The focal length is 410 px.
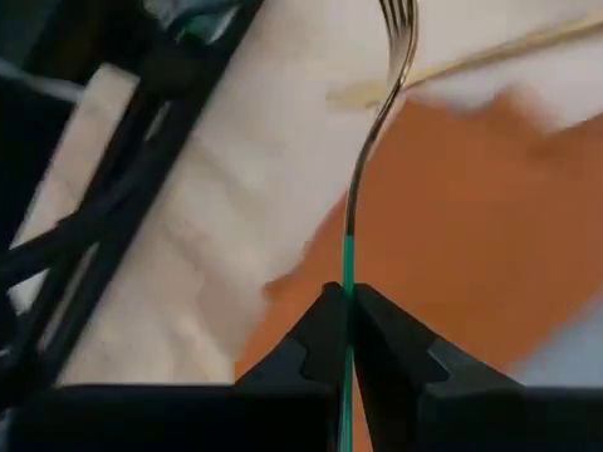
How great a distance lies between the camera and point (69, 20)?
0.749ft

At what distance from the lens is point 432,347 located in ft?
0.226

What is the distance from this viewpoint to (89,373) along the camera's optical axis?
0.408 metres

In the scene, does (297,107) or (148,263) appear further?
(148,263)

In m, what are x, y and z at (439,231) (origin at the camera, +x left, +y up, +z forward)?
(-0.069, -0.003, 0.202)

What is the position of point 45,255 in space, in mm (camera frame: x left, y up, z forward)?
(214, -25, 341)

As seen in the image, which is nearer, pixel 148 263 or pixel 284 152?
pixel 284 152

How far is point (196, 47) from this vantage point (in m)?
0.319

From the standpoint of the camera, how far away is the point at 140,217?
37.6cm

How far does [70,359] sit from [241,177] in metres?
0.288

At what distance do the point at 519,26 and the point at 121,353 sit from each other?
40.3 centimetres

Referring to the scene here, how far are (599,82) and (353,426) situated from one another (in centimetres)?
21.8

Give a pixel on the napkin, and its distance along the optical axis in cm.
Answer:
(493,212), 18.8 cm

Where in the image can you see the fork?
(351,216)

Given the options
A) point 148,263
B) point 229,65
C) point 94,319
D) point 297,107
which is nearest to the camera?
point 297,107

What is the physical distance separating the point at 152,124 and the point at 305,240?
0.190m

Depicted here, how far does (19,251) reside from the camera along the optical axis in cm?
33.5

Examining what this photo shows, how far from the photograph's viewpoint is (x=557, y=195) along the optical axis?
0.174m

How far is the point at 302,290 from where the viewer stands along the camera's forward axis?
0.253m
